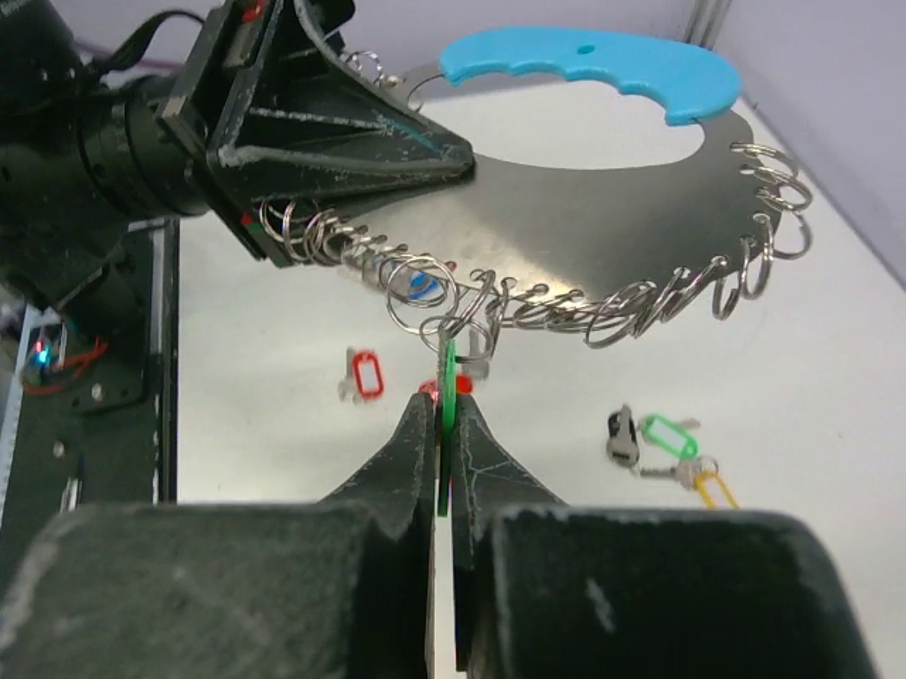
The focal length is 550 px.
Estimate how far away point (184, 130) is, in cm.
17.8
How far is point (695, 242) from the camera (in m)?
0.144
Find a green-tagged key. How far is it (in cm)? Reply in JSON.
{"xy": [661, 432], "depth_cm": 46.2}
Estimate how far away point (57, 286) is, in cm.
41.2
